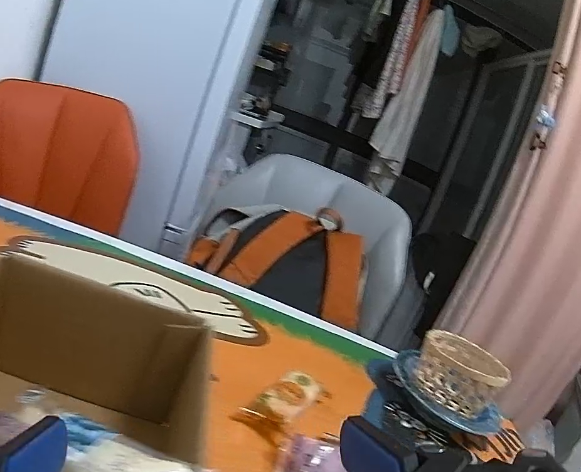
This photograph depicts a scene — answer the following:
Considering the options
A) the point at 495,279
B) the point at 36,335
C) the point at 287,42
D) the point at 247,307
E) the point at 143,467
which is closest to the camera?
the point at 143,467

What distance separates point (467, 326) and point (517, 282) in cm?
27.1

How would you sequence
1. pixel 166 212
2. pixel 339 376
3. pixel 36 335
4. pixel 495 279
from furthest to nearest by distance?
pixel 495 279 → pixel 166 212 → pixel 339 376 → pixel 36 335

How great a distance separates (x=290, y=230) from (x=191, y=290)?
16.87 inches

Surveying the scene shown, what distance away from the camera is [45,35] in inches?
43.74

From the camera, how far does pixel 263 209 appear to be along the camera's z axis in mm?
1044

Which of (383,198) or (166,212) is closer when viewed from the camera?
(383,198)

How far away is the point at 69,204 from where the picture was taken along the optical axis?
107.8cm

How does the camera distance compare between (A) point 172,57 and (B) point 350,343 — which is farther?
(A) point 172,57

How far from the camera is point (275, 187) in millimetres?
1093

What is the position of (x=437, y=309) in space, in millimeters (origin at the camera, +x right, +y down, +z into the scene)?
(611, 282, 1855)

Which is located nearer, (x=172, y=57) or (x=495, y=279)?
(x=172, y=57)

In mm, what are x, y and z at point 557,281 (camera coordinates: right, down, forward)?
(1106, 138, 1691)

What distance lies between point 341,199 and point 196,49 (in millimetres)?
529

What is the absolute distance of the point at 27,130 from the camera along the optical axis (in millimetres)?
1014

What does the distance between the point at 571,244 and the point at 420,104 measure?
1265 mm

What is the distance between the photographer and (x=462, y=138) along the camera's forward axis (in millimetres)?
3195

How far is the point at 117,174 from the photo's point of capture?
42.41 inches

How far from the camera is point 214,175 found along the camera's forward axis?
1405mm

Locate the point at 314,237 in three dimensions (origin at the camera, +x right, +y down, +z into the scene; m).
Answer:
(0.049, 0.002, 0.982)

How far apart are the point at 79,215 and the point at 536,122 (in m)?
1.57

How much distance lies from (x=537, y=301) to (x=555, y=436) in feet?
2.11

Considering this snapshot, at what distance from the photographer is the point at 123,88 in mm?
1147
